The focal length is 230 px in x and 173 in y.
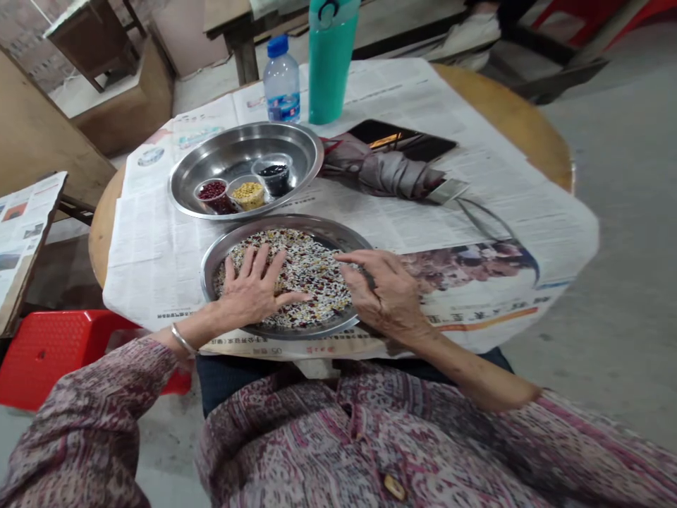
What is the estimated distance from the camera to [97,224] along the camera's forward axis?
385 millimetres

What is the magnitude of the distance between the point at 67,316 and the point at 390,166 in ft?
2.658

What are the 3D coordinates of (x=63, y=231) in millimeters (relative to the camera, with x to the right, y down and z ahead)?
(-1773, -241, 923)

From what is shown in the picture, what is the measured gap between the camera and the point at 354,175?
1.444ft

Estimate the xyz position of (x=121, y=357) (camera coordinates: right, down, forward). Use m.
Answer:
(-0.202, 0.149, 0.162)

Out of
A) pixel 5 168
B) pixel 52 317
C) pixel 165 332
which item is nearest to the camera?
pixel 165 332

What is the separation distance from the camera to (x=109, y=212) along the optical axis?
1.323 feet

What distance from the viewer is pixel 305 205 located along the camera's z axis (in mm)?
435

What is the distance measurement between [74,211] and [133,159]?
0.768 meters

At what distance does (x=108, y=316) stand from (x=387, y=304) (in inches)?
23.03

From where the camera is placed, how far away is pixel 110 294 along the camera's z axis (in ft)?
1.021

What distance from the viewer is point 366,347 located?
0.353 meters

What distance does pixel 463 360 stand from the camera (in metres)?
0.322

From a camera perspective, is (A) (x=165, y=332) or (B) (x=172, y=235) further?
(B) (x=172, y=235)

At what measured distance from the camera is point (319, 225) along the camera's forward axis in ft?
1.273

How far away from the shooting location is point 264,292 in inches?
12.74

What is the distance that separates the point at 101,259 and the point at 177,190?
285mm

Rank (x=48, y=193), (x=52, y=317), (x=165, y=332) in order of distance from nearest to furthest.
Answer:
(x=165, y=332) < (x=52, y=317) < (x=48, y=193)

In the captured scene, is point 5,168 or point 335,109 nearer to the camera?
point 335,109

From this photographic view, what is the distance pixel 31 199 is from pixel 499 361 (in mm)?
1466

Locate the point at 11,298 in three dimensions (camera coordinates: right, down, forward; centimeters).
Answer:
(-89.6, 18.0, 29.9)

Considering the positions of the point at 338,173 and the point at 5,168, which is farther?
the point at 5,168

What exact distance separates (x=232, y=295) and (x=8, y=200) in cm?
135.0
